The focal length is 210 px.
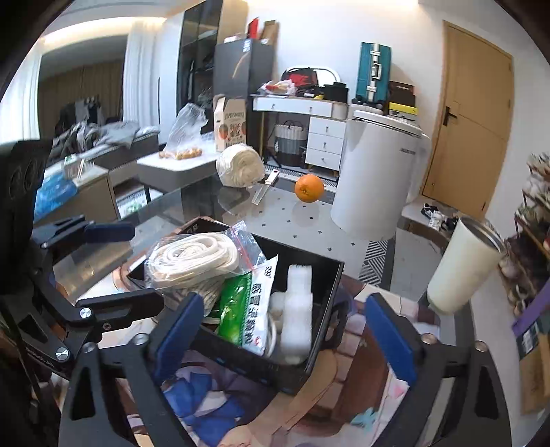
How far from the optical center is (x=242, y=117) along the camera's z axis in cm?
113.6

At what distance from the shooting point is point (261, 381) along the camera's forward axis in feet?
0.49

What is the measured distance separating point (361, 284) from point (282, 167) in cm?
208.1

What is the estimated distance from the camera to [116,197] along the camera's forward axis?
1322mm

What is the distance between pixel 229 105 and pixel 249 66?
116.0cm

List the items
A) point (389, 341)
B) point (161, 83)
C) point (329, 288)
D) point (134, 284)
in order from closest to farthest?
point (389, 341), point (134, 284), point (329, 288), point (161, 83)

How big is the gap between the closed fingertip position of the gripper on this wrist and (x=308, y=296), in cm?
4.4

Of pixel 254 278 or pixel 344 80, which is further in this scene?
pixel 344 80

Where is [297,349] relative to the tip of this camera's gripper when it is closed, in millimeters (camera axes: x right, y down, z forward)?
(7, 42, 5)

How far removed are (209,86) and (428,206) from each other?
2787mm

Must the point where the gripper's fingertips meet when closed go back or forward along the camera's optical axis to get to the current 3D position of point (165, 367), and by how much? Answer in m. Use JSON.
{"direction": "back", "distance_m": 0.072}

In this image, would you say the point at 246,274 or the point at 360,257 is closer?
the point at 246,274

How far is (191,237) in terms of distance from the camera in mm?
193

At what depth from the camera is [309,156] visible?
76.89 inches

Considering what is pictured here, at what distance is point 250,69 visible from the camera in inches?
64.70

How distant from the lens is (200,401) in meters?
0.14

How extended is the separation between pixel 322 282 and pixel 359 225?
7.77 inches

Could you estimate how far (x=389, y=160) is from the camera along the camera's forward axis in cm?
29.4

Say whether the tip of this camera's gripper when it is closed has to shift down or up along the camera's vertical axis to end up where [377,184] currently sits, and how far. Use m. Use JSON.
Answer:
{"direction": "up", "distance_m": 0.127}

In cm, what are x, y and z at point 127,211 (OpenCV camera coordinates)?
(-105.5, -17.8, 111.3)

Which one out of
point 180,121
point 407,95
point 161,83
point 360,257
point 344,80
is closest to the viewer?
point 360,257

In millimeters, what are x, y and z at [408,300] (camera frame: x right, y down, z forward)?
(178, 89, 258)

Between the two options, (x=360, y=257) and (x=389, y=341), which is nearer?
(x=389, y=341)

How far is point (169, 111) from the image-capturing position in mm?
2376

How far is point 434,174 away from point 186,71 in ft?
10.93

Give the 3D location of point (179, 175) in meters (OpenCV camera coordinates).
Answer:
(-0.505, -0.303, 0.892)

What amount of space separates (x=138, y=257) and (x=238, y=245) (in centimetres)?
20.2
